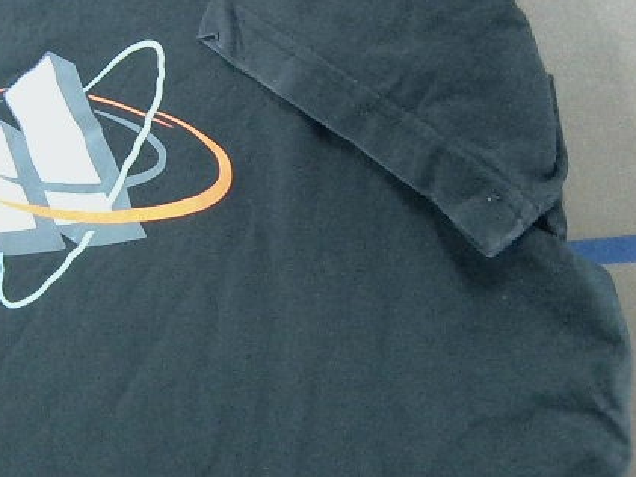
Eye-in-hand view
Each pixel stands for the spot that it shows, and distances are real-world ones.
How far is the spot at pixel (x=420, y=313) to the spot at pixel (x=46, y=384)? About 0.202 meters apart.
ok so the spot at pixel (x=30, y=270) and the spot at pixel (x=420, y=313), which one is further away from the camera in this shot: The spot at pixel (x=30, y=270), by depth.
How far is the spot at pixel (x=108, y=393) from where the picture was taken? 0.346 meters, roughly.
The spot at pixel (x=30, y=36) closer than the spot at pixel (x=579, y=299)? Nope.
